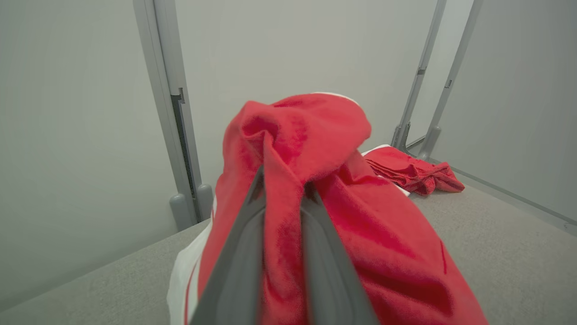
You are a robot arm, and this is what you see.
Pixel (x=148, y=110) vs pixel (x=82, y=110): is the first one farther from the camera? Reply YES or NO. YES
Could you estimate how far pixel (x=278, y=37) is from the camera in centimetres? 52.7
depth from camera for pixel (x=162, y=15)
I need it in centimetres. 37.6
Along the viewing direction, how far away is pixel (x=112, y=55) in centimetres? 35.6
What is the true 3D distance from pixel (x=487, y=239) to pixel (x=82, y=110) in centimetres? 67.8
